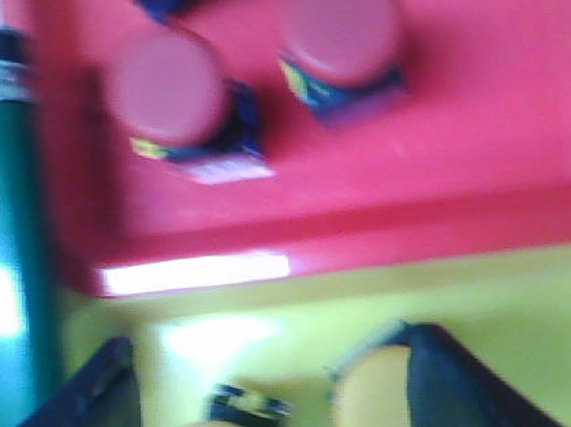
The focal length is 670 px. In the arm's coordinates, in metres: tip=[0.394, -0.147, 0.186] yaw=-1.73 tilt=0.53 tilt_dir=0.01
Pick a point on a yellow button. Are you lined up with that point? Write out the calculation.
Yellow button: at (372, 414)
Where the gripper would land: (319, 340)
Gap right in the picture ≈ 0.018 m
Gap up in the picture ≈ -0.018 m
Picture right, in the arm's axes = (cos(yaw), sin(yaw)) = (cos(-1.73), sin(-1.73)) = (-0.159, -0.987)
Picture up, in the arm's axes = (-sin(yaw), cos(yaw)) = (0.987, -0.159)
Move = gap right × picture right + gap up × picture up = 0.018 × (-0.159, -0.987) + (-0.018) × (0.987, -0.159) = (-0.021, -0.015) m
Target = tip + move = (0.394, -0.147) + (-0.021, -0.015) = (0.373, -0.162) m
Length of the move = √((-0.021)² + (-0.015)²) = 0.026 m
Lined up (within 0.02 m)? 0.026 ≥ 0.02, so no
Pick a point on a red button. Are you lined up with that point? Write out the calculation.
Red button: at (165, 83)
Where the gripper would land: (319, 340)
Gap right in the picture ≈ -0.043 m
Gap up in the picture ≈ 0.084 m
Picture right, in the arm's axes = (cos(yaw), sin(yaw)) = (cos(-1.73), sin(-1.73)) = (-0.159, -0.987)
Picture up, in the arm's axes = (-sin(yaw), cos(yaw)) = (0.987, -0.159)
Move = gap right × picture right + gap up × picture up = -0.043 × (-0.159, -0.987) + 0.084 × (0.987, -0.159) = (0.090, 0.029) m
Target = tip + move = (0.394, -0.147) + (0.090, 0.029) = (0.484, -0.118) m
Length of the move = √(0.090² + 0.029²) = 0.095 m
Lined up (within 0.02 m)? 0.095 ≥ 0.02, so no
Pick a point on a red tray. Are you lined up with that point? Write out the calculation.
Red tray: at (551, 124)
Where the gripper would land: (319, 340)
Gap right in the picture ≈ 0.096 m
Gap up in the picture ≈ 0.085 m
Picture right, in the arm's axes = (cos(yaw), sin(yaw)) = (cos(-1.73), sin(-1.73)) = (-0.159, -0.987)
Picture up, in the arm's axes = (-sin(yaw), cos(yaw)) = (0.987, -0.159)
Move = gap right × picture right + gap up × picture up = 0.096 × (-0.159, -0.987) + 0.085 × (0.987, -0.159) = (0.069, -0.108) m
Target = tip + move = (0.394, -0.147) + (0.069, -0.108) = (0.463, -0.255) m
Length of the move = √(0.069² + (-0.108)²) = 0.128 m
Lined up (within 0.02 m)? 0.128 ≥ 0.02, so no
